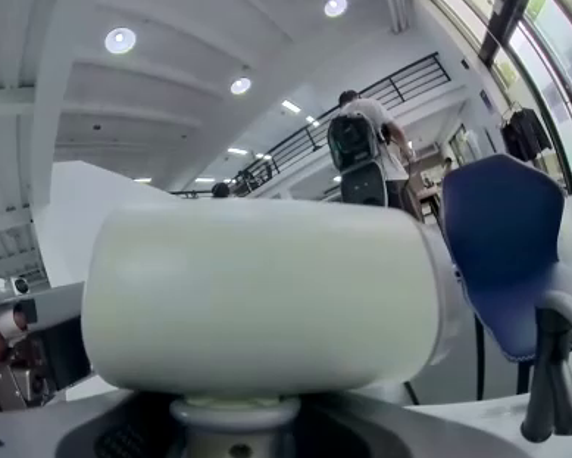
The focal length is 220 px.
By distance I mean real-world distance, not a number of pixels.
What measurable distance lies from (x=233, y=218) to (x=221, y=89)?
25.086 feet

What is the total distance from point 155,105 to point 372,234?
23.997 ft

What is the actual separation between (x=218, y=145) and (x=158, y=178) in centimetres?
297.3

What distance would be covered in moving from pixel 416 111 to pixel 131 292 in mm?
6262

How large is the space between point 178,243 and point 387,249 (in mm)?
78

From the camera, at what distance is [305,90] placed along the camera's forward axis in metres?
6.509

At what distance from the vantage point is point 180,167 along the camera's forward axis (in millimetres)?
7730

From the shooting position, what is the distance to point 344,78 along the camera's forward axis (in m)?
5.497

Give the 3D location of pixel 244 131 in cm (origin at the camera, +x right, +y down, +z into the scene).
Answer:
(-122.5, -316.9, 701.5)

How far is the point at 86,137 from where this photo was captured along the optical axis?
4611mm

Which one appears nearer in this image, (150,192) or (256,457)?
(256,457)

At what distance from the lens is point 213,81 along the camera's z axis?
5.774 m

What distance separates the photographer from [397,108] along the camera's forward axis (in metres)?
4.906

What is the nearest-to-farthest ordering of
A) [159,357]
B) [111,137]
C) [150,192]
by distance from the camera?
[159,357] → [150,192] → [111,137]

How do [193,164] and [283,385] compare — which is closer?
[283,385]

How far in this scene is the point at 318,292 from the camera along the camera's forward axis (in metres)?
0.073

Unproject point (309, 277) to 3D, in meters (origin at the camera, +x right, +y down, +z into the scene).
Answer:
(0.008, 0.016, 0.074)

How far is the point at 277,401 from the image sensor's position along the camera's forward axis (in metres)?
0.076

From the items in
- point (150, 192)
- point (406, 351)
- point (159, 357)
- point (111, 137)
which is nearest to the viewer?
point (159, 357)

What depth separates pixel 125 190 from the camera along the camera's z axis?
352.7 centimetres

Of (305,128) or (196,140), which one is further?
(196,140)

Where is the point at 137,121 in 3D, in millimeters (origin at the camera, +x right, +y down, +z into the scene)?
(-4112, -3362, 5438)

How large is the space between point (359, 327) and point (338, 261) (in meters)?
0.024
